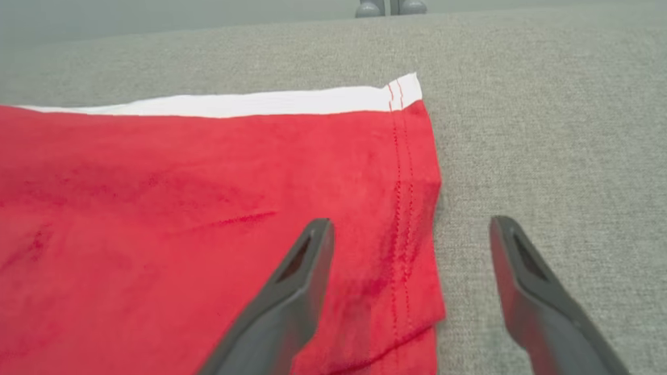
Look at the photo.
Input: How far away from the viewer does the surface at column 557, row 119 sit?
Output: 20 cm or so.
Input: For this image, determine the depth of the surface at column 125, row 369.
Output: 13 cm.
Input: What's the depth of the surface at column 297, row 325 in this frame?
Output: The surface at column 297, row 325 sits about 8 cm away.
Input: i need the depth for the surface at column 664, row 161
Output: 17 cm.
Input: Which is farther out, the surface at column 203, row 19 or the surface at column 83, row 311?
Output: Farther: the surface at column 203, row 19
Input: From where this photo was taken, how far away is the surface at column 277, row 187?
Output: Maybe 18 cm.
